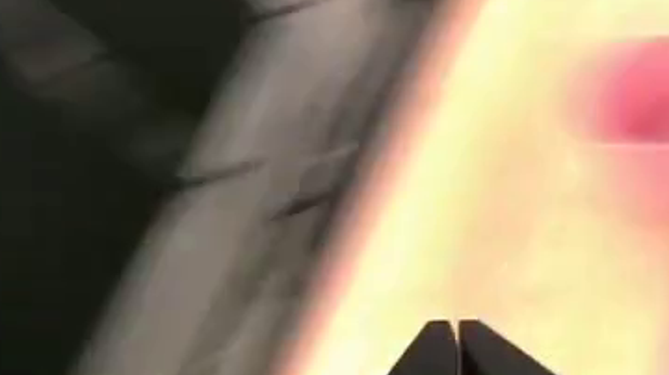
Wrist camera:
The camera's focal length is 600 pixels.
Of the surface at (352, 245) and the surface at (556, 320), the shallower in depth is the surface at (556, 320).
Measured from the camera, the surface at (402, 199) is 53.0 centimeters away.
The distance between the lens and the surface at (348, 303) is 50.1 centimeters.
The picture puts the surface at (361, 273) at a depth of 50.9 centimeters.
In the real scene, the surface at (361, 273) and the surface at (556, 320) are separated by 17.5 centimeters, point to point.
The camera sees the surface at (491, 86) at a depth of 54.4 centimeters.
